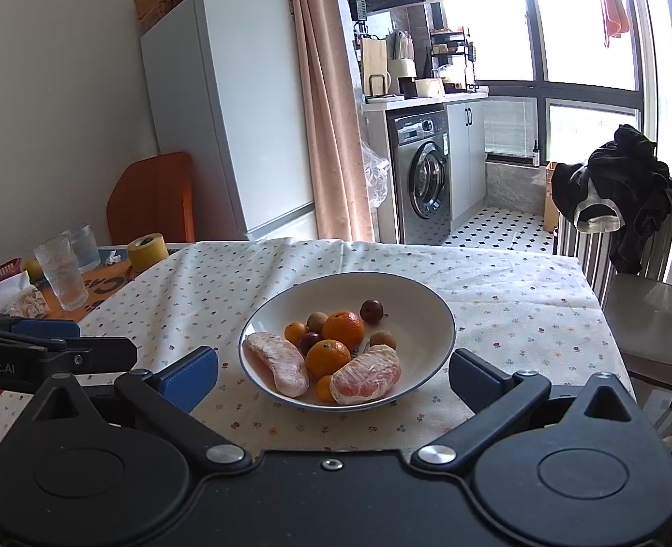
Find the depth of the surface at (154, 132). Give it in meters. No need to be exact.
1.31
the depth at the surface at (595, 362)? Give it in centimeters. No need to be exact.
28
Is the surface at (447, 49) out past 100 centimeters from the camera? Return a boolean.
true
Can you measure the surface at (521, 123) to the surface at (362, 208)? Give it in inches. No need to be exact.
71
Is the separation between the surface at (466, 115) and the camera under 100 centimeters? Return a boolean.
false
